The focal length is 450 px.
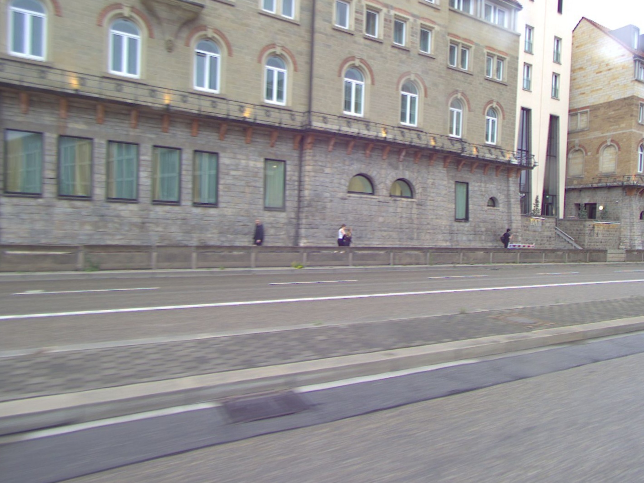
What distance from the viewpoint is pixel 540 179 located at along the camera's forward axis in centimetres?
3811

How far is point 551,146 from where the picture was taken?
39.3m

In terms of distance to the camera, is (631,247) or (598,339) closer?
(598,339)

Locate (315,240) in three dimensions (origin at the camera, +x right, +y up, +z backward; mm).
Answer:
(-260, 49, -21576)

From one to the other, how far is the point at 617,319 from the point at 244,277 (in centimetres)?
960

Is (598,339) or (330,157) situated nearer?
(598,339)

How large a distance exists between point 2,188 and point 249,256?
29.3ft

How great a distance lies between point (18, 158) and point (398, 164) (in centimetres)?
1681

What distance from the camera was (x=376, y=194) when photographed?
76.6ft

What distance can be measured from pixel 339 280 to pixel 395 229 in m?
11.3

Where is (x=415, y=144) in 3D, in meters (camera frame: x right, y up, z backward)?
(5.04, 4.97, -23.64)

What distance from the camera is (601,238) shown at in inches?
1388

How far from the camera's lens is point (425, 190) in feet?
81.6

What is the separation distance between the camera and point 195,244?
1589cm

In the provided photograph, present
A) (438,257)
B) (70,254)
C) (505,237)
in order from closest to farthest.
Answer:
1. (70,254)
2. (438,257)
3. (505,237)

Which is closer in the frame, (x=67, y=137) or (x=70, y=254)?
(x=70, y=254)

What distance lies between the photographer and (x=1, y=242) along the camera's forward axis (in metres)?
13.4

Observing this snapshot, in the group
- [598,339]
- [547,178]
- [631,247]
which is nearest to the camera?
[598,339]

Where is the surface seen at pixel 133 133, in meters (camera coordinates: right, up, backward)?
(-7.57, 4.16, -18.39)

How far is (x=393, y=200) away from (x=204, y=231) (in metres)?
9.95

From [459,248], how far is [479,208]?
7.06 meters

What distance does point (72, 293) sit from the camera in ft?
31.1

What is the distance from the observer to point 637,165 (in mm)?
37308
